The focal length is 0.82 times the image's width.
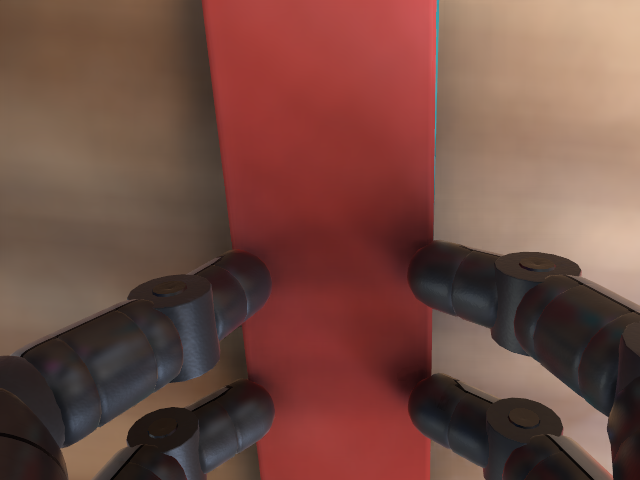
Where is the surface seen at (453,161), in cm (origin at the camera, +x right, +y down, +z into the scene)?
(3.6, -2.1, 14.3)

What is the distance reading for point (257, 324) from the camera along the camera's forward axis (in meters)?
0.138

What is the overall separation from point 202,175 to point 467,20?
3.13 inches

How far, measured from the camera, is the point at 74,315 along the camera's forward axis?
162 millimetres

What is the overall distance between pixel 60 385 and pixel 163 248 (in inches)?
3.03

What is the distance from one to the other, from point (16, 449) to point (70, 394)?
0.018m

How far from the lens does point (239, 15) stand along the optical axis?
0.369 feet

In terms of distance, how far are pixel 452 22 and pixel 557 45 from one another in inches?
1.06

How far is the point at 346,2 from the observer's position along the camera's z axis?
11.1cm

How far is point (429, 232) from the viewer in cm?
12.8

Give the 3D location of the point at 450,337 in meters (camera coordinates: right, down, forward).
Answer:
(0.040, 0.030, 0.160)

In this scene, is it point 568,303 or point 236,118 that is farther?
point 236,118

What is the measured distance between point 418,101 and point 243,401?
8.3 cm

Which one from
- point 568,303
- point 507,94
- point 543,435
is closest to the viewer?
point 568,303

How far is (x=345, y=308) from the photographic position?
5.32 inches

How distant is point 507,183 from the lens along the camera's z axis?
0.144 meters

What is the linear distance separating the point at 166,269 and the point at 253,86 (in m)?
0.065

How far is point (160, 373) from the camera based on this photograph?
9.4 cm

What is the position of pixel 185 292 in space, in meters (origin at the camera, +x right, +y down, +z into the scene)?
(-0.026, 0.010, 0.102)

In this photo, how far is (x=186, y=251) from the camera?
0.506 ft

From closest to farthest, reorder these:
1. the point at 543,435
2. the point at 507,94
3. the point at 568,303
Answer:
the point at 568,303 → the point at 543,435 → the point at 507,94

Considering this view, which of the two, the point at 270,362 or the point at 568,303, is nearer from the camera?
the point at 568,303
